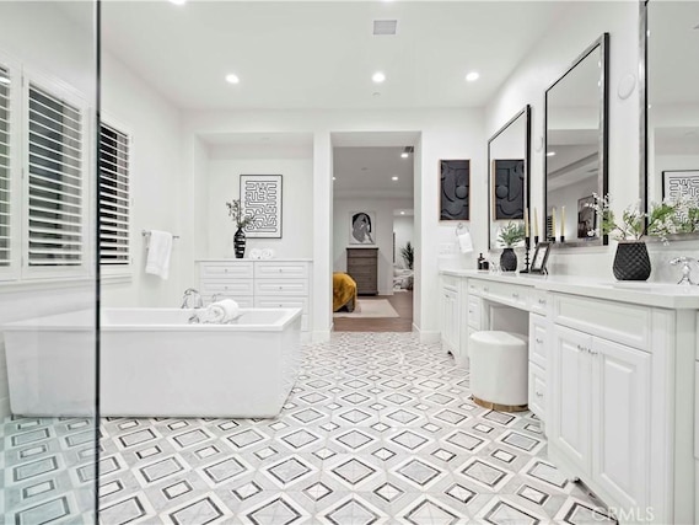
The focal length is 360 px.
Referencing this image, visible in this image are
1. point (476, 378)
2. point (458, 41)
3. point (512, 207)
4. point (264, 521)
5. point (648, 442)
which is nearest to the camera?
point (648, 442)

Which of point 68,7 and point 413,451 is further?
point 413,451

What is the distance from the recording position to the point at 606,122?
217 cm

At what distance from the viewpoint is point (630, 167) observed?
1.98 meters

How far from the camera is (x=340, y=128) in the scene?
433cm

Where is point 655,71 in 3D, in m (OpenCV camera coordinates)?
(1.53, -0.95, 1.79)

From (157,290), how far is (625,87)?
4.25 m

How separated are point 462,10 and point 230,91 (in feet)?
8.21

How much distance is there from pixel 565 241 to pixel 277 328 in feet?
6.83

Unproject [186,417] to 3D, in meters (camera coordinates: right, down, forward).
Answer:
(-0.99, 0.94, 2.20)

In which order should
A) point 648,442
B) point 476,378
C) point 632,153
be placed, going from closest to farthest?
point 648,442 → point 632,153 → point 476,378

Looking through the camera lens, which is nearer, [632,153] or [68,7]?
[68,7]

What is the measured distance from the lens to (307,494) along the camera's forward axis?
149cm

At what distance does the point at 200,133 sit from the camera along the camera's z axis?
4.42 m

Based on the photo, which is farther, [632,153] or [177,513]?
[632,153]

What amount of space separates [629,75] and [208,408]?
3.08 meters

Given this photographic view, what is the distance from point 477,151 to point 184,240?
3.67m

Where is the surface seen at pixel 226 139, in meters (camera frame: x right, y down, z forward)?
(-1.59, -1.59, 4.68)

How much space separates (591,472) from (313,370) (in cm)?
220

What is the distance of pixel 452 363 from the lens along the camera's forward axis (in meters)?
3.40

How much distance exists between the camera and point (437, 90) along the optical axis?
384 centimetres

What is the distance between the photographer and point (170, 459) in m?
1.75

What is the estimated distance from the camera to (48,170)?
149 cm
